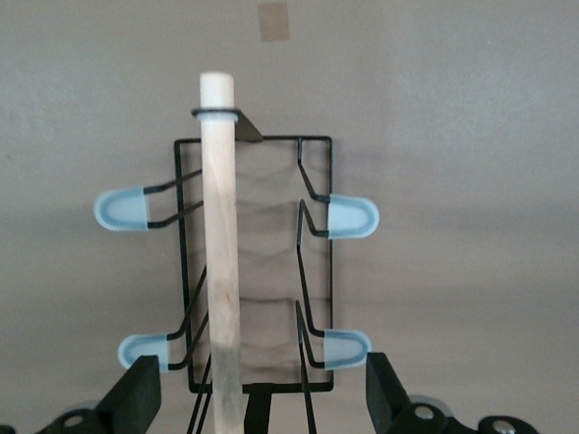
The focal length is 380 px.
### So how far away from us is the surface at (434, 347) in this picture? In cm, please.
It's 34.5 cm away.

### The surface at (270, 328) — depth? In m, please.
About 0.344 m.

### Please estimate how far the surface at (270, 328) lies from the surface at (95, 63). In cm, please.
Around 27.1 cm.

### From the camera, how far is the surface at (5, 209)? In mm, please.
It's roughly 329 mm from the lens.

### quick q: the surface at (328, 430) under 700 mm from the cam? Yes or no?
yes

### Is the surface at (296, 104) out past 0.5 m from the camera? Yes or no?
no

